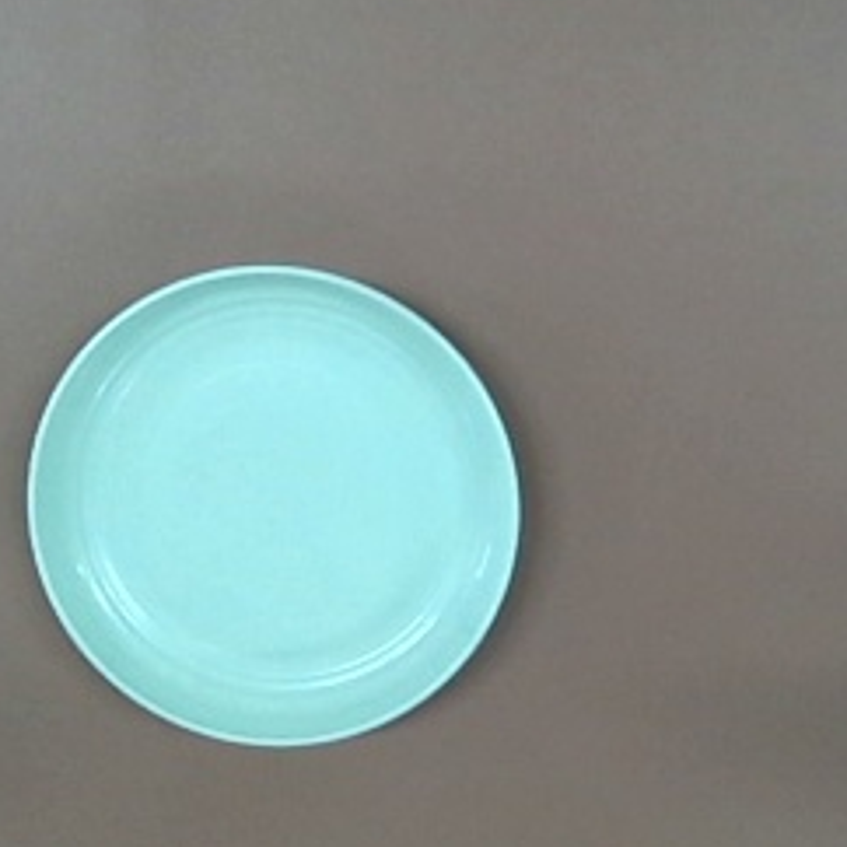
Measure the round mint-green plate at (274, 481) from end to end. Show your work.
Physical size ≈ 19.9 cm
Endpoints: (29, 505), (519, 505)
Size in the image = 519 - 29 = 490 px
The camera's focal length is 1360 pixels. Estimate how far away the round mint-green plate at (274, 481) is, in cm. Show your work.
Distance from the camera = focal length * physical size / size in the image = 1360 * 19.9 / 490 = 55.2 cm
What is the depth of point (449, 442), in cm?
55.0
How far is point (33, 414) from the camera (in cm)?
56.7
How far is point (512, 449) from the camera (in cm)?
56.2
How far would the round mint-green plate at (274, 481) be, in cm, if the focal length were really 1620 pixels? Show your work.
Distance from the camera = focal length * physical size / size in the image = 1620 * 19.9 / 490 = 65.8 cm
